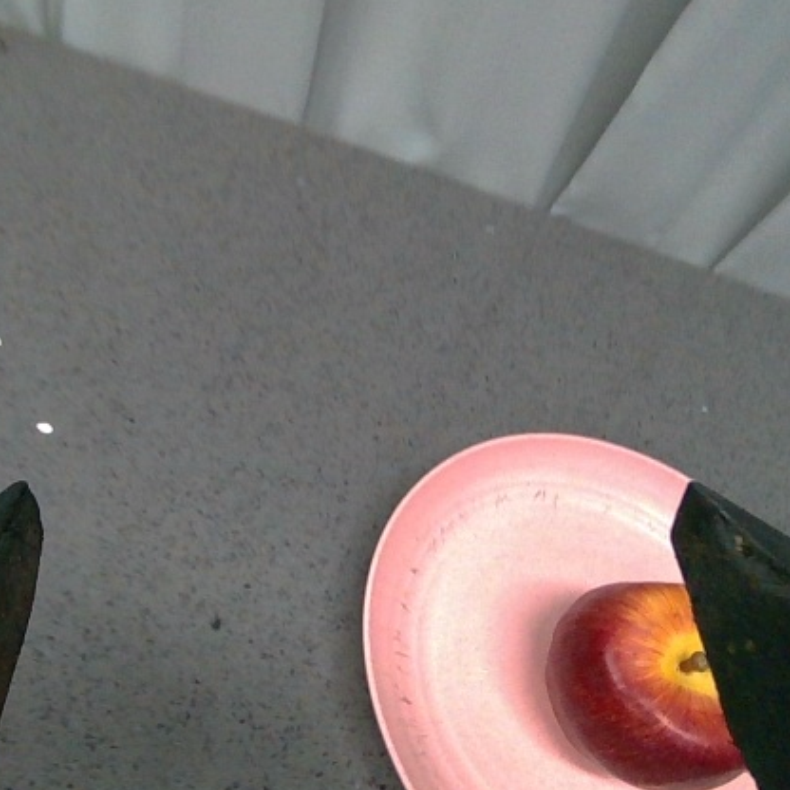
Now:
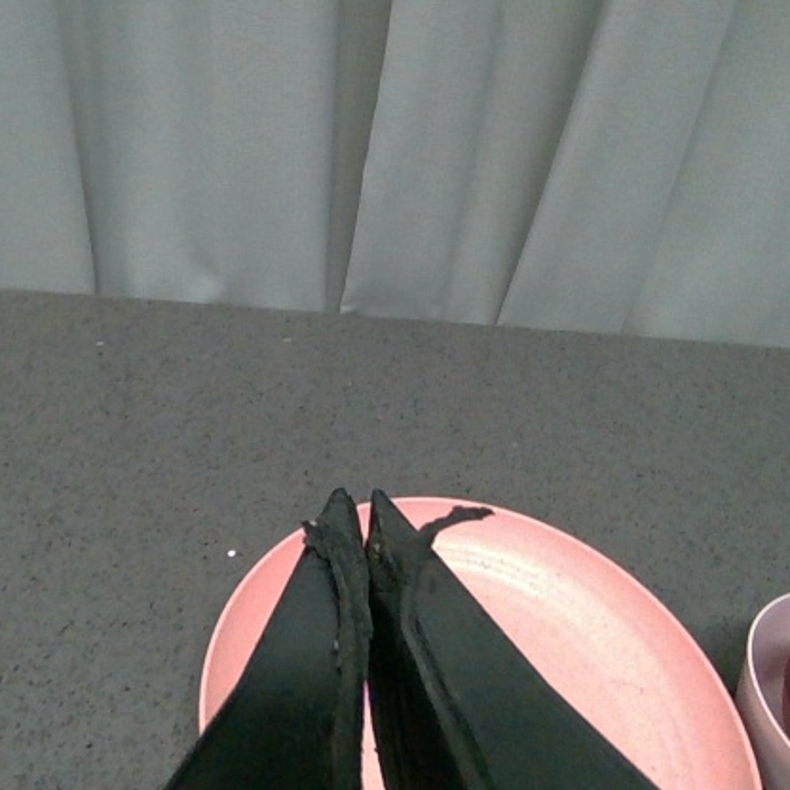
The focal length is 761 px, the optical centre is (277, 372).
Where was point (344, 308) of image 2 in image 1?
[556, 209]
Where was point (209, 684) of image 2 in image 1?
[376, 570]
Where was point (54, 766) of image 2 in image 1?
[214, 594]
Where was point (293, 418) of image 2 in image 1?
[484, 317]
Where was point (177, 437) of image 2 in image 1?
[365, 305]
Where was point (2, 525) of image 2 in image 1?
[188, 349]
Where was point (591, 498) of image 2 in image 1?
[770, 487]
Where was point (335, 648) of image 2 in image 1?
on the gripper
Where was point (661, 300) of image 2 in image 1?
out of view
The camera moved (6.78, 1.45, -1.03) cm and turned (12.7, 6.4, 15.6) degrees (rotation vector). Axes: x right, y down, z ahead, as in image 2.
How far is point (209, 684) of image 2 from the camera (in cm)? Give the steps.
Same point in image 1: (376, 570)
Lens distortion: small
Corrected for the turn = (376, 570) rotated by (-12.7, -6.4, -15.6) degrees = (373, 733)
Parallax in x = 373 - 209 = 164 px
Pixels from centre = 373 - 277 = 96 px
Depth = (focal length × move right - pixels from centre × move ahead) / parallax = (761 × 6.78 - 96 × (-1.03)) / 164 = (5159.58 - (-98.88)) / 164 = 5258.46 / 164 = 32.1 cm
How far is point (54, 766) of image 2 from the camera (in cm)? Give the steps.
Same point in image 1: (214, 594)
Lens distortion: small
Corrected for the turn = (214, 594) rotated by (-12.7, -6.4, -15.6) degrees = (212, 818)
Parallax in x = 212 - 54 = 158 px
Pixels from centre = 212 - 277 = -65 px
Depth = (focal length × move right - pixels from centre × move ahead) / parallax = (761 × 6.78 - (-65) × (-1.03)) / 158 = (5159.58 - 66.95) / 158 = 5092.63 / 158 = 32.2 cm
